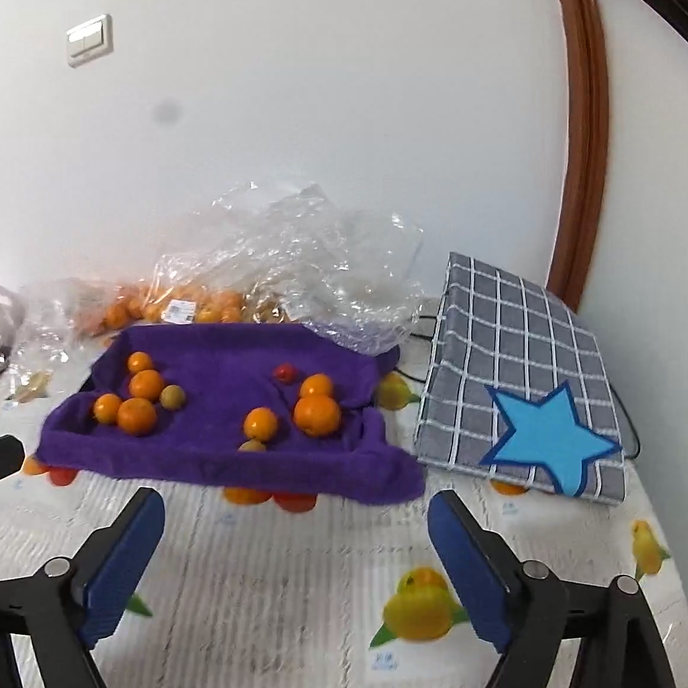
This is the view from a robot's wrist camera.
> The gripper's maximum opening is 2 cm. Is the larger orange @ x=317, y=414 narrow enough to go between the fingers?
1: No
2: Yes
1
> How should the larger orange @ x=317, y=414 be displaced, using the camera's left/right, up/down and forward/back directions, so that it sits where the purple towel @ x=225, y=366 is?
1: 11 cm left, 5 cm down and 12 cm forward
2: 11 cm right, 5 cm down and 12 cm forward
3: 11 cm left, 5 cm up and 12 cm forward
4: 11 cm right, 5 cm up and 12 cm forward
3
